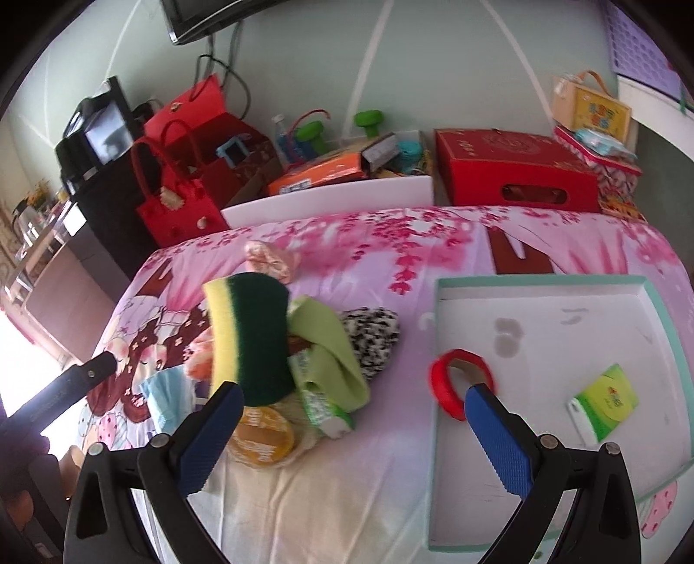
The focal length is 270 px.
Can you measure the sponge at pixel [250, 336] to the spot at pixel [349, 121]?
=> ~64.6 centimeters
Is the spot at pixel [424, 352] at a shallower depth than the sponge at pixel [250, 336]? Answer yes or no.
=> no
Which has the lower depth value, the spot at pixel [526, 261] or the spot at pixel [349, 121]?
=> the spot at pixel [526, 261]
Say how much deeper the spot at pixel [129, 338] sits than the spot at pixel [472, 490].
=> ~18.3 centimeters
